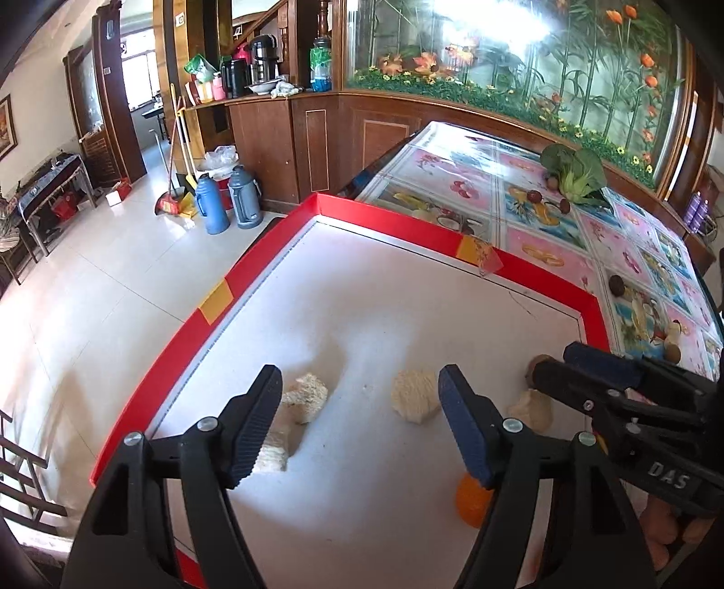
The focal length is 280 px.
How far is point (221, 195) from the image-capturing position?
139.6 cm

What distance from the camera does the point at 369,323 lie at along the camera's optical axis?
0.171 metres

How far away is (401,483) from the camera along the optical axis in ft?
0.365

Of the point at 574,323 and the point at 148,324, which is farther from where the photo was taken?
the point at 148,324

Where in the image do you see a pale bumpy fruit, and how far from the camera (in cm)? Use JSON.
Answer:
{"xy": [414, 395], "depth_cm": 13.9}

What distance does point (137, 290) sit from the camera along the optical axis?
46.26 inches

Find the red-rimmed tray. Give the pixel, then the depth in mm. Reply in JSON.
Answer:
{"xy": [254, 281], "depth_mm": 179}

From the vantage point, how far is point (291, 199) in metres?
1.486

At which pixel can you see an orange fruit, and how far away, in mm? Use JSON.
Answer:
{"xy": [471, 501], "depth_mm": 88}

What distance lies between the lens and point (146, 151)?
2.709 meters

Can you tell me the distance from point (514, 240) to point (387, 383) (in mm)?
219

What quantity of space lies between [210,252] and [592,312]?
62.73 inches

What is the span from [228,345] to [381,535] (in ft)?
0.442

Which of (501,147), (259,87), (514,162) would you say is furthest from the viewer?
(259,87)

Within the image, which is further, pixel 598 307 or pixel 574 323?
pixel 574 323

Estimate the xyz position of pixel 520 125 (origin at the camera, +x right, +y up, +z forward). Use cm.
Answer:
(70.2, 75.5, 88.6)

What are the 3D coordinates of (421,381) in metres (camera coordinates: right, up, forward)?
(0.034, -0.044, 0.144)

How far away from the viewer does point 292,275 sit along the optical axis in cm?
19.2

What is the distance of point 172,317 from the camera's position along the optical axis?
107.5 cm

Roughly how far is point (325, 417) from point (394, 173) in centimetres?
29.1
